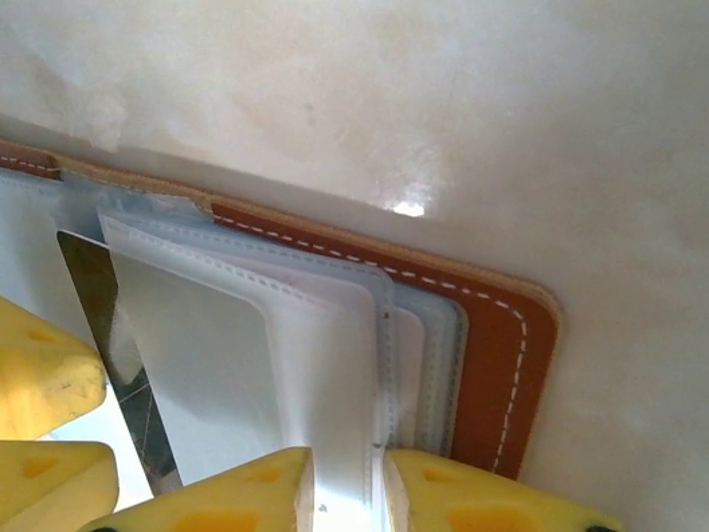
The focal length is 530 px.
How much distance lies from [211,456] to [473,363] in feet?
0.23

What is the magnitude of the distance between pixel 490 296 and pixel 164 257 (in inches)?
2.15

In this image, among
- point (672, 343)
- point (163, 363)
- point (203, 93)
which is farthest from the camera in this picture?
point (163, 363)

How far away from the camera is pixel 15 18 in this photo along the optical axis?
3.87 inches

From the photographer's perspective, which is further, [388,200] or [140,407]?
[140,407]

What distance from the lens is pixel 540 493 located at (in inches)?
2.79

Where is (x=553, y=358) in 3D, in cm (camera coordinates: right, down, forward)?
(2.7, 1.3, 7.2)

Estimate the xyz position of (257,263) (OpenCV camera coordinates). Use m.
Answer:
(-0.015, 0.000, 0.081)

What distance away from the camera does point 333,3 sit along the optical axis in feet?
0.21

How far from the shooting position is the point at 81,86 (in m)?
0.10

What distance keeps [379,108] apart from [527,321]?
3.3 cm

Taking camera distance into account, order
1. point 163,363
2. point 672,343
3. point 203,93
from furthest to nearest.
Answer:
point 163,363 > point 203,93 > point 672,343

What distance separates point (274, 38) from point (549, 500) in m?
0.07

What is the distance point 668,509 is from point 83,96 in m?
0.12

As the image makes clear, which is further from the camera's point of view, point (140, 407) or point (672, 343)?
point (140, 407)

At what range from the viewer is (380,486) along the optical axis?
92 millimetres

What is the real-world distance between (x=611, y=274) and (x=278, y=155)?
4.9 cm

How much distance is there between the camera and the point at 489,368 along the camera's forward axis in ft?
0.24

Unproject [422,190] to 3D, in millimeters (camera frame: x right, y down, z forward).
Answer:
(9, -10, 71)

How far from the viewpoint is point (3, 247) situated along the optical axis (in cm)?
12.6

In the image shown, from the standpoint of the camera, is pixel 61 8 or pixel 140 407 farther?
pixel 140 407

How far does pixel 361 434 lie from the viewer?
0.09m

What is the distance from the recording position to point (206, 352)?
9.7 centimetres
